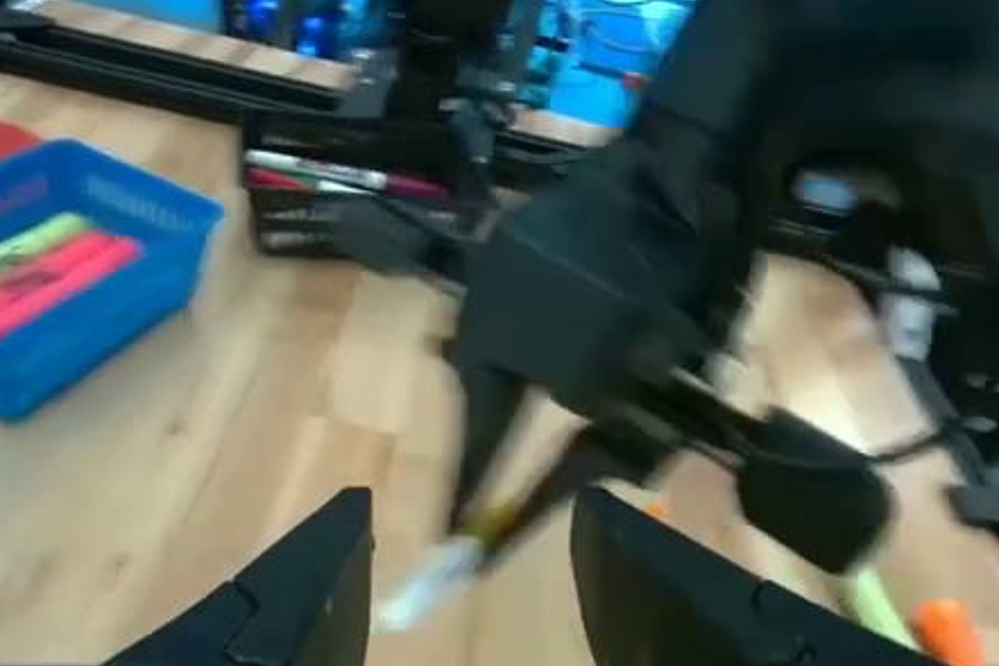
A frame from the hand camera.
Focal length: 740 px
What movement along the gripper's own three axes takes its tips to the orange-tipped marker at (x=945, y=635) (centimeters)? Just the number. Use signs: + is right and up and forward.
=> 21.9, -14.7, 16.2
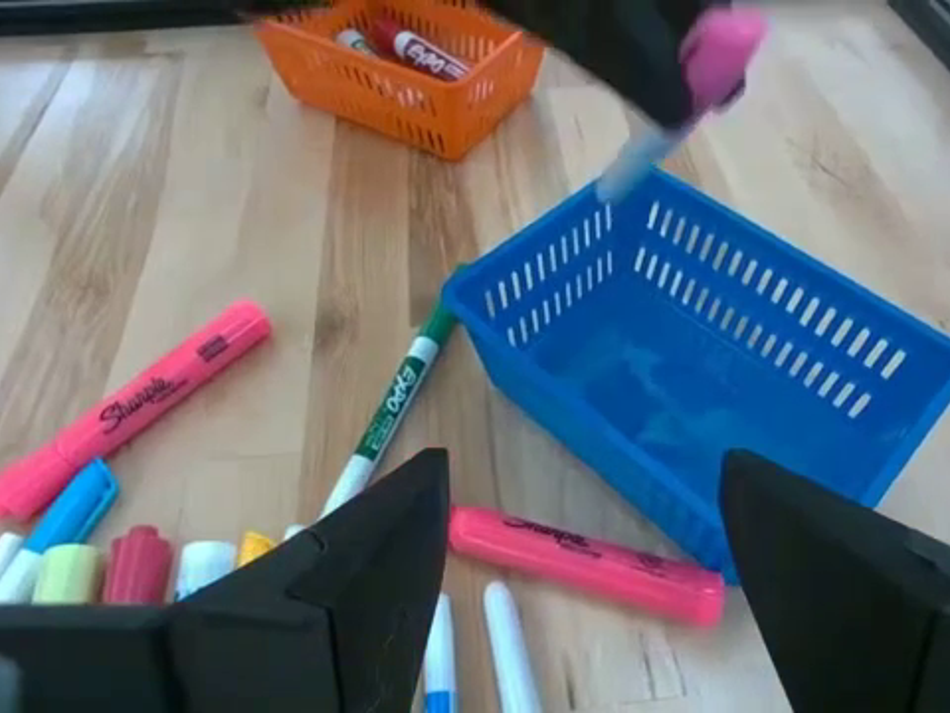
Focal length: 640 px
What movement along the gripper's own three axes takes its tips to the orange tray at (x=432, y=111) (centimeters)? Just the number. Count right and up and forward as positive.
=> -5.9, 6.0, 26.7
